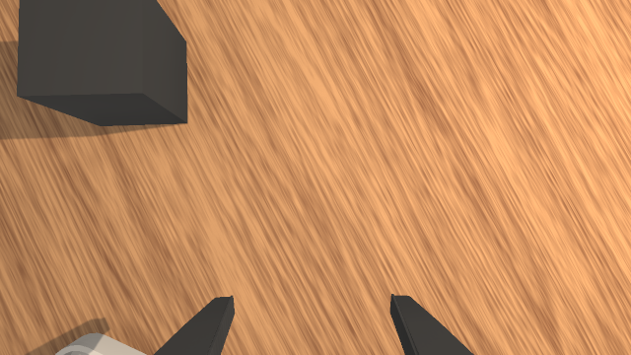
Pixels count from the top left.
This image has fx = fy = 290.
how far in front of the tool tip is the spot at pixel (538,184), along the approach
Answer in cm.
Around 11.2 centimetres
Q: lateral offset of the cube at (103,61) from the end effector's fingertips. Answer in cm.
9.9 centimetres left
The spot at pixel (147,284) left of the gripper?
Yes
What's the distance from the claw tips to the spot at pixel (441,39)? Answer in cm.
Around 20.2 centimetres
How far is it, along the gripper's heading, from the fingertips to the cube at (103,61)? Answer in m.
Around 0.068 metres
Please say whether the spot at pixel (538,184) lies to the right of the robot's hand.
Yes
